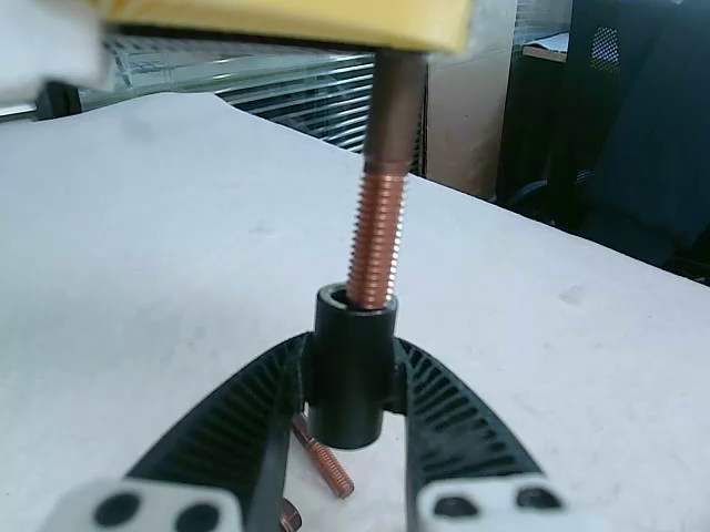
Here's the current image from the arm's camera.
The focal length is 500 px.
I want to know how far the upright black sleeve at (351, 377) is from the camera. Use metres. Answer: 0.120
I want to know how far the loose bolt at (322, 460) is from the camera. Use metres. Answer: 0.234
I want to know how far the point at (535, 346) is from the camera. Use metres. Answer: 0.325
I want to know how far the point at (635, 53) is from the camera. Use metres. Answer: 0.494
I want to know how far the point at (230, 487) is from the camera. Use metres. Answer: 0.079
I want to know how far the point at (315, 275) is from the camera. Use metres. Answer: 0.375
